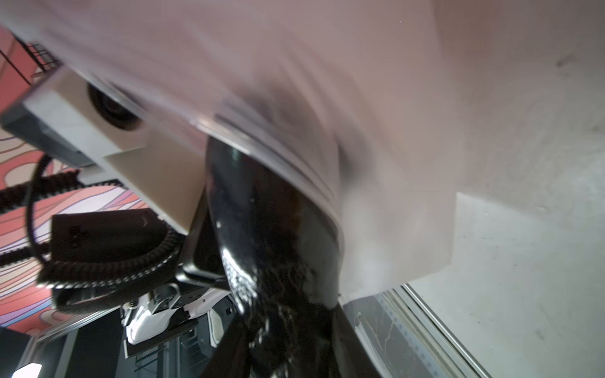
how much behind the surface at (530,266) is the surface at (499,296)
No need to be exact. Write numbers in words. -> three centimetres
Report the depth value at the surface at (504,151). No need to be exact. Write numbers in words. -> thirteen centimetres
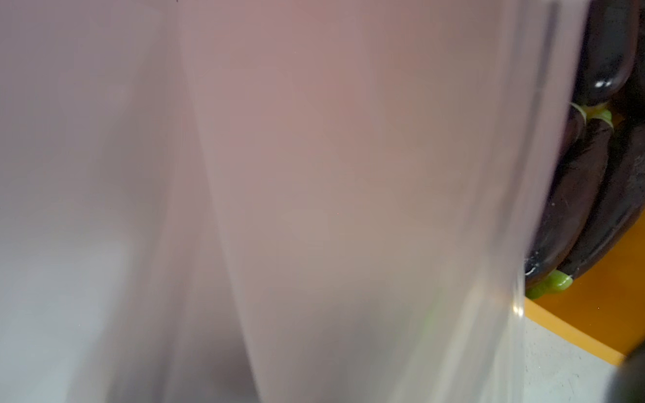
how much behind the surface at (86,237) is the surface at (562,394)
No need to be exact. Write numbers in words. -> thirteen centimetres
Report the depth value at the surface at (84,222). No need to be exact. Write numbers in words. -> fourteen centimetres
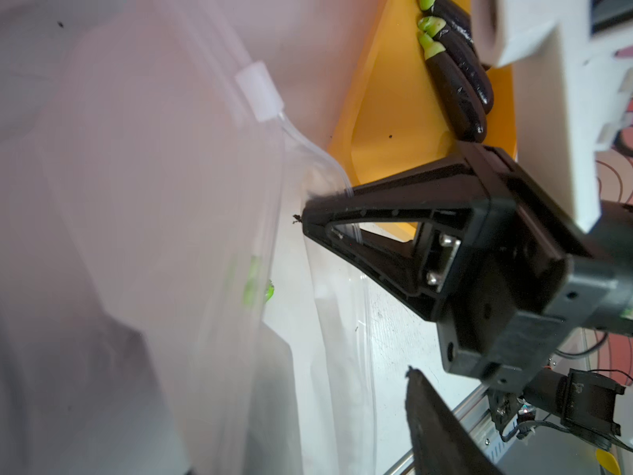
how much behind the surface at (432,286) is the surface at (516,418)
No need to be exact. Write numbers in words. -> thirty-one centimetres
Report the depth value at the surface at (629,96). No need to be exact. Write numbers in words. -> seven centimetres
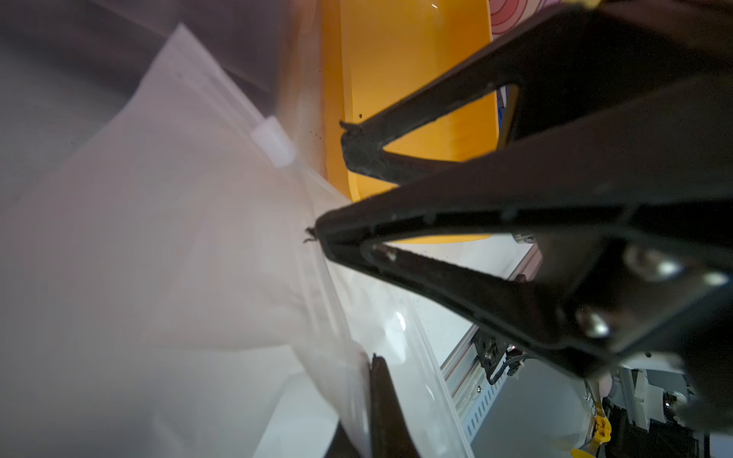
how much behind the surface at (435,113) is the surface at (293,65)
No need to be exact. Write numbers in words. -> sixteen centimetres
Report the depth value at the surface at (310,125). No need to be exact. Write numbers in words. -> twenty-six centimetres
